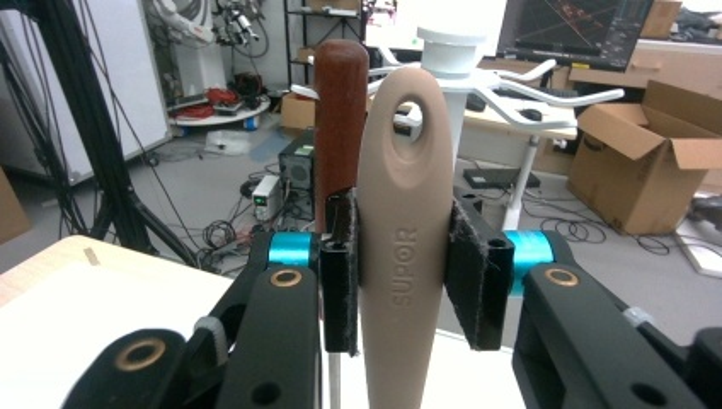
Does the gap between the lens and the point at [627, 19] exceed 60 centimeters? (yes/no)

yes

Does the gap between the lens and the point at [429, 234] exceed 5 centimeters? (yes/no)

yes

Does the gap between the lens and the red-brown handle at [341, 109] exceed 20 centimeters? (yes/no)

no

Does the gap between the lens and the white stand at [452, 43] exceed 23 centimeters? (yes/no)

no

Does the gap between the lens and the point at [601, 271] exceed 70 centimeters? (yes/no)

yes

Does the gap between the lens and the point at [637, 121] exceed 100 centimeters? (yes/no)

yes

